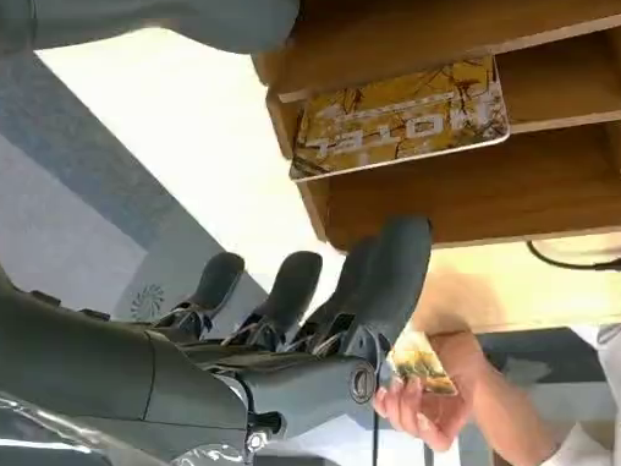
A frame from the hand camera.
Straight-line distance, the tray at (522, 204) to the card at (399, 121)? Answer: 6.1 centimetres
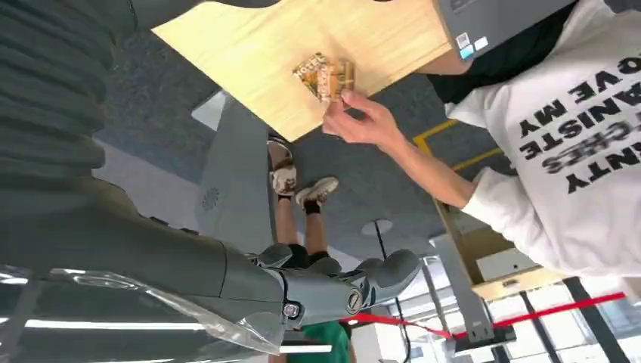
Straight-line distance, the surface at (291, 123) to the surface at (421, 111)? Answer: 129.3 centimetres
